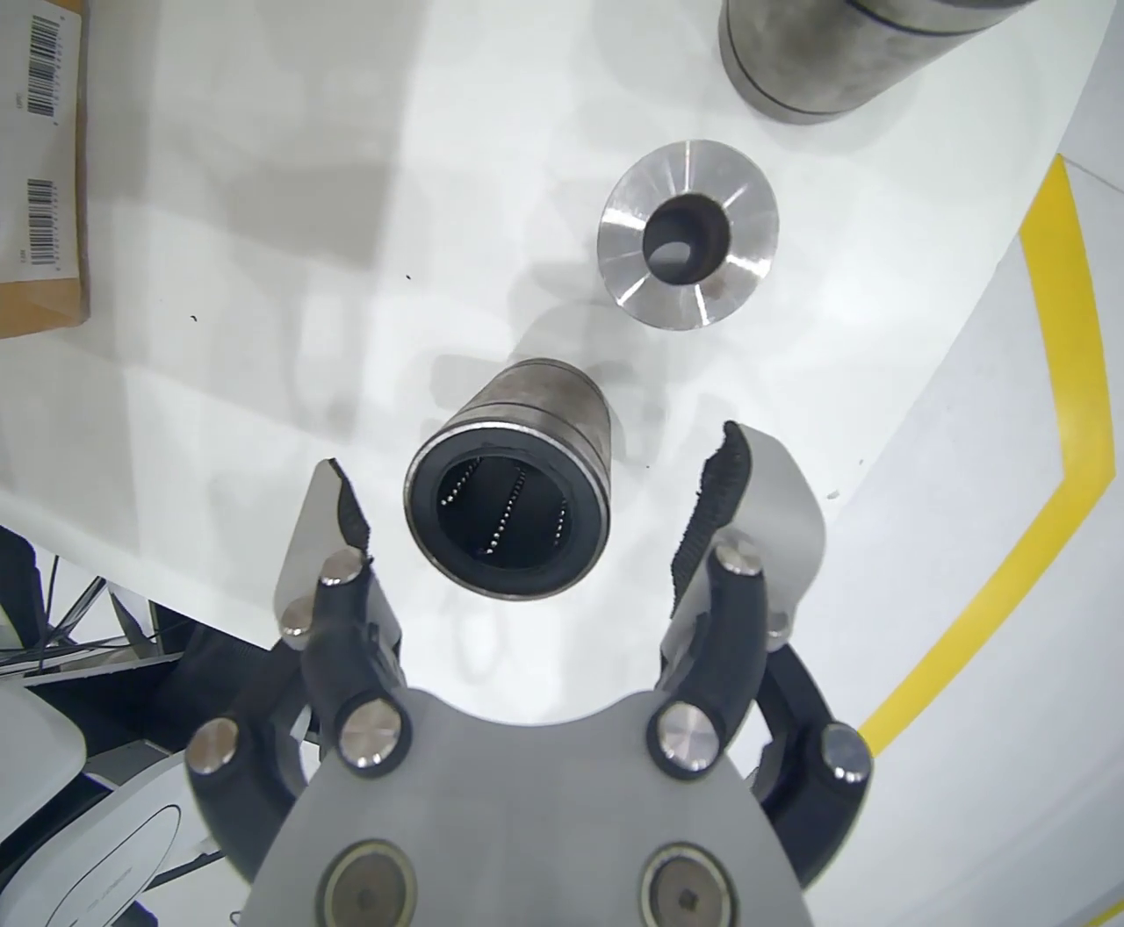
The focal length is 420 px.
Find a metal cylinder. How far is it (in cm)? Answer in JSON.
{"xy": [497, 542], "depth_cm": 11.4}
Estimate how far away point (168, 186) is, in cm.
14.9
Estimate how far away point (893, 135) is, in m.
0.109
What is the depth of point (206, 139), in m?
0.141
